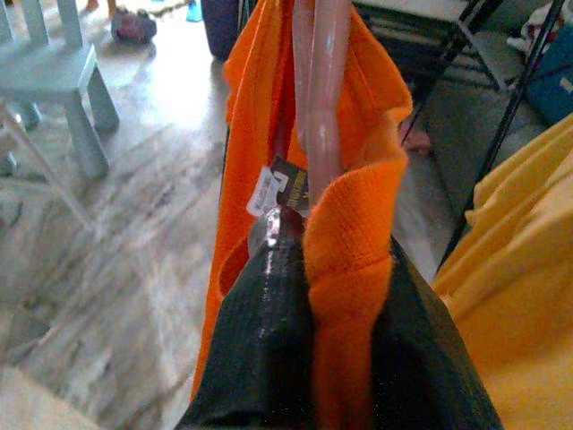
Of the two, the spot at (276,182) and the spot at (129,293), the farther is the spot at (129,293).
Depth-wise, the spot at (147,152) exceeds the spot at (109,298) by 332 millimeters.
The spot at (309,238) and the spot at (164,137) differ in depth, and the closer of them is the spot at (309,238).
The distance from the spot at (309,238) to the spot at (129,293) is 895 millimeters.
